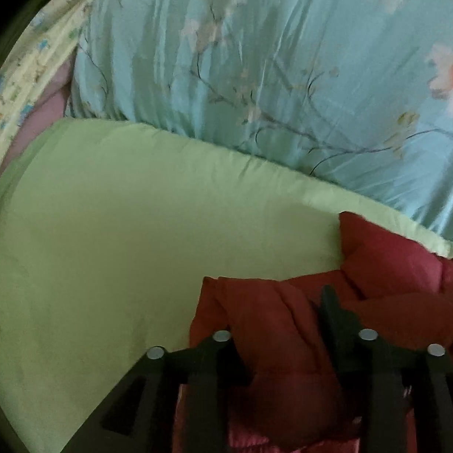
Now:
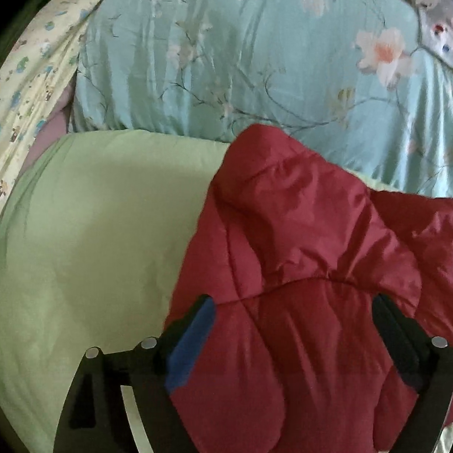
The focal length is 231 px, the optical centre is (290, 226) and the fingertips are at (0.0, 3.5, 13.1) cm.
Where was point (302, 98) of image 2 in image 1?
[353, 114]
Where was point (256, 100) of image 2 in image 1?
[293, 106]
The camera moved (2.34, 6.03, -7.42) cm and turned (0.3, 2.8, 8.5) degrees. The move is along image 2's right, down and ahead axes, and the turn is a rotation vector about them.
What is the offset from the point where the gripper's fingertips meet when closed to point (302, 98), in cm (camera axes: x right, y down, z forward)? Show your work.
Same point in image 1: (353, 114)
Lens distortion: too large to triangulate
Depth by eye ≈ 27.2 cm
Right of the camera ≈ 1.5 cm
Down from the camera ≈ -17.1 cm
From the fingertips = (right, down, depth) − fingertips = (1.5, -17.1, 27.2) − (0.0, 3.5, 13.1) = (1.5, -20.6, 14.1) cm
Between the fingers? no
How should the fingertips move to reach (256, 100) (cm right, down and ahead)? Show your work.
Same point in image 1: (293, 106)
Lens distortion: too large to triangulate
Depth by eye ≈ 28.4 cm
Right of the camera ≈ -4.8 cm
Down from the camera ≈ -17.6 cm
From the fingertips = (right, down, depth) − fingertips = (-4.8, -17.6, 28.4) − (0.0, 3.5, 13.1) = (-4.8, -21.1, 15.3) cm
Between the fingers? no
